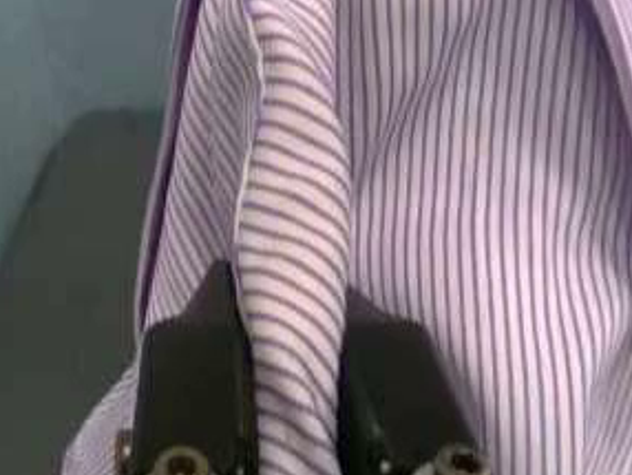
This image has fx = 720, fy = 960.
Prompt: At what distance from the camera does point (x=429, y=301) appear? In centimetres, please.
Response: 13.8 cm

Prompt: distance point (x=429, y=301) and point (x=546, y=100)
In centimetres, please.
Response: 3.7 cm

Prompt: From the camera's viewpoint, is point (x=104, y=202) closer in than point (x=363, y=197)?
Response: no

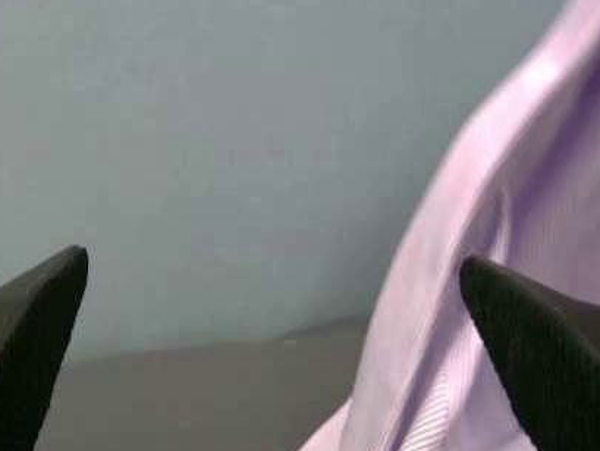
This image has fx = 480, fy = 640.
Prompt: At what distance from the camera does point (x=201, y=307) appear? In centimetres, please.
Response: 52.6 cm

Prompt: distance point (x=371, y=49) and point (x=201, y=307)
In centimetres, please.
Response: 28.2 cm

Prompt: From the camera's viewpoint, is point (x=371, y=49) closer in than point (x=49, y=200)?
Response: no

